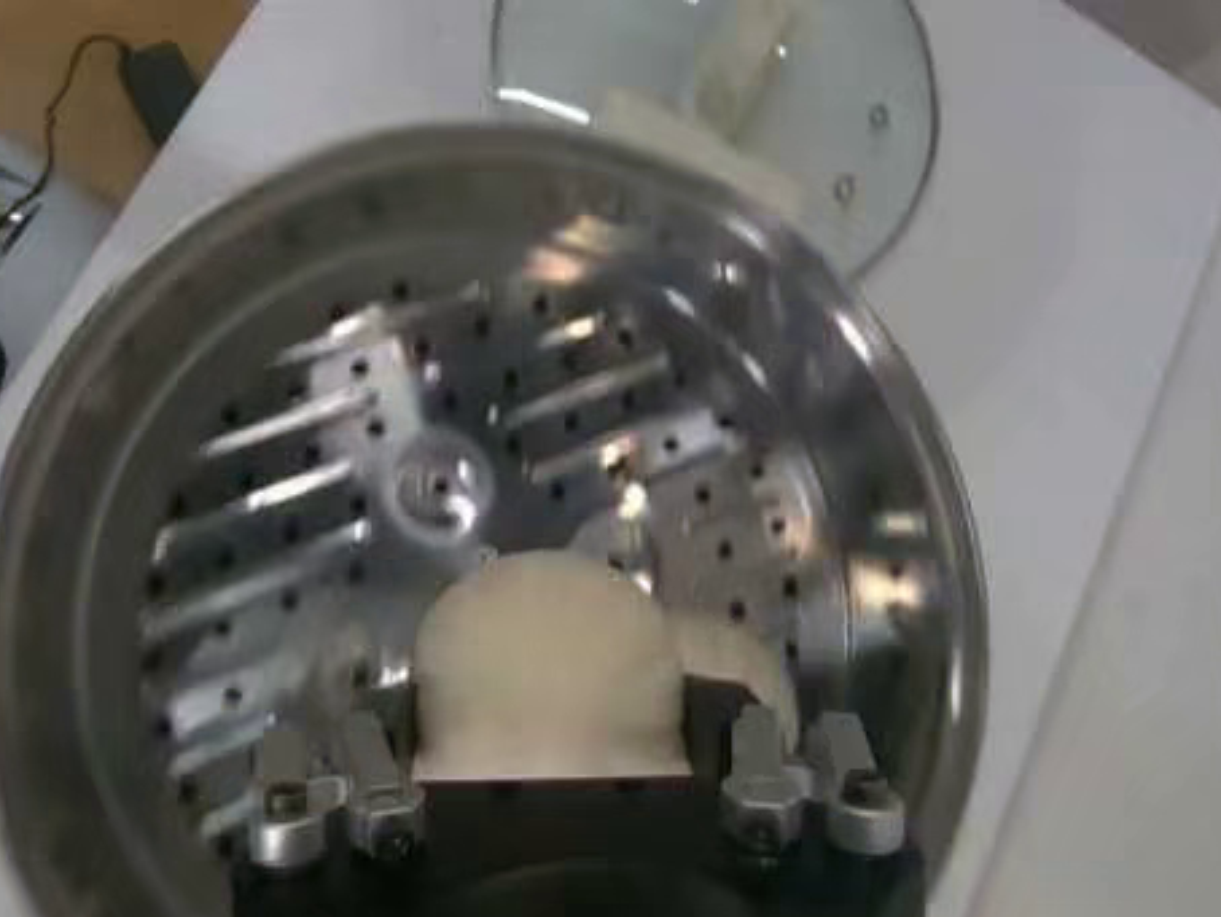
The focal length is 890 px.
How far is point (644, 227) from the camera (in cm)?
31.4
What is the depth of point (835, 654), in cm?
33.5
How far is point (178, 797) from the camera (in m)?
0.30
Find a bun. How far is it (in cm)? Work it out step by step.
Location: (547, 662)
Edges: (416, 666), (679, 662)
Apparent size = √((679 − 416)² + (666 − 662)²) = 263 px
True size ≈ 6.8 cm
Depth = focal length × true size ÷ apparent size = 890 × 6.8 ÷ 263 = 23.0 cm
